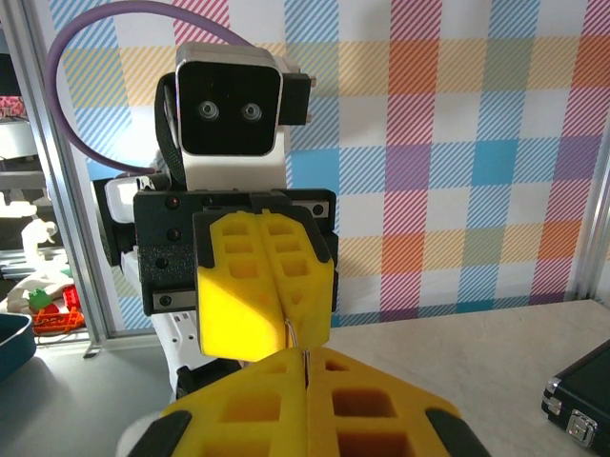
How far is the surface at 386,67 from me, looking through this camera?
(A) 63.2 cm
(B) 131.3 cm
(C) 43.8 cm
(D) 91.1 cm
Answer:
(A)
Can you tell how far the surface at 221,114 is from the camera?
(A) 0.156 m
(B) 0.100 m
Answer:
(A)
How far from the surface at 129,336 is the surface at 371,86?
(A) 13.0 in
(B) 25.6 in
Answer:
(B)
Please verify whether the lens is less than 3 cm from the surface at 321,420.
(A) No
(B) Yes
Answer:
(A)
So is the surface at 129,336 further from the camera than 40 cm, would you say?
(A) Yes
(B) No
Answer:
(A)
